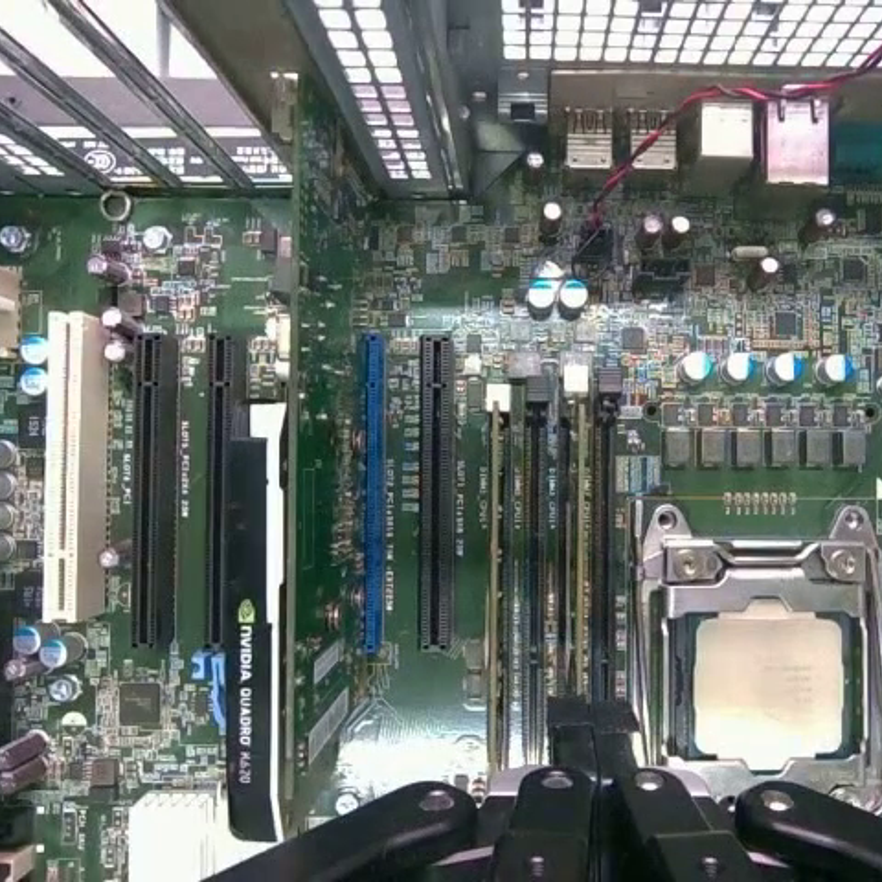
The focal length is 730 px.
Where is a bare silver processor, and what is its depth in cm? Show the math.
Pixel: (772, 691)
Opposite edges: (693, 685), (844, 685)
Apparent size = 844 - 693 = 151 px
Physical size ~ 4.4 cm
Depth = focal length * physical size / apparent size = 730 * 4.4 / 151 = 21.3 cm
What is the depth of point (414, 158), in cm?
19.1
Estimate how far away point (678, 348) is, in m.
0.217
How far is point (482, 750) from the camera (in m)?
0.212
